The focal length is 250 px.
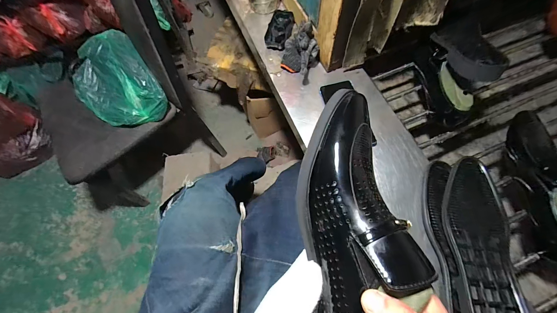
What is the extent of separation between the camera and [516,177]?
0.487m

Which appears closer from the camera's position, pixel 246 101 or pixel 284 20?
pixel 284 20

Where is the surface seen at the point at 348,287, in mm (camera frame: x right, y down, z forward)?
(58, 109, 206)

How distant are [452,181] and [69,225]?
149.6 cm

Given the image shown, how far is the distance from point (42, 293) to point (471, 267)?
1.445 metres

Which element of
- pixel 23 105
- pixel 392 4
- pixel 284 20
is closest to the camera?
pixel 392 4

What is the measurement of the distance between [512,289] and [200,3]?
1888 mm

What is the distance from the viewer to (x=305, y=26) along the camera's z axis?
52.8cm

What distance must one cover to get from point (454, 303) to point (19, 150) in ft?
5.605

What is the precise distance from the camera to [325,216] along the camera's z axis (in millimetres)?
227

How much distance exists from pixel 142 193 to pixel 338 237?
1191 mm

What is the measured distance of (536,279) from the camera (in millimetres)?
523

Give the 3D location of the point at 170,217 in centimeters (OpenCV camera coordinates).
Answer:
(-16.1, 9.2, 37.3)

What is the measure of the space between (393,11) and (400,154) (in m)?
0.268

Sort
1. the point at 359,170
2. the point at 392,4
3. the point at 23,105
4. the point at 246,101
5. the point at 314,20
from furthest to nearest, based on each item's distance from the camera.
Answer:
the point at 23,105 > the point at 246,101 > the point at 314,20 > the point at 392,4 > the point at 359,170

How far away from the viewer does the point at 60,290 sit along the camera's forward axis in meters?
0.999

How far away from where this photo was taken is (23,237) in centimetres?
109.3

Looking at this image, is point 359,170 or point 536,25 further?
point 536,25

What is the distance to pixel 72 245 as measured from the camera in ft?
3.585

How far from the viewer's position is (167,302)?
32.4 centimetres

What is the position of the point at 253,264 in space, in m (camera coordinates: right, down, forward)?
(-0.040, 0.173, 0.396)

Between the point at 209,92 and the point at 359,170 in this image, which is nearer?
the point at 359,170

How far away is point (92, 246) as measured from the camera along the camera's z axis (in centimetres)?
108.2
